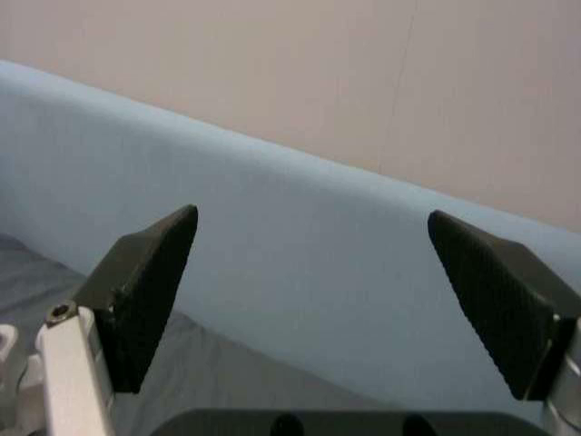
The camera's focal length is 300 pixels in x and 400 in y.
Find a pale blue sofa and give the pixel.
x=317, y=263

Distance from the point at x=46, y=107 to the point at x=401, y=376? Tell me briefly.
Approximately 101.4 cm.

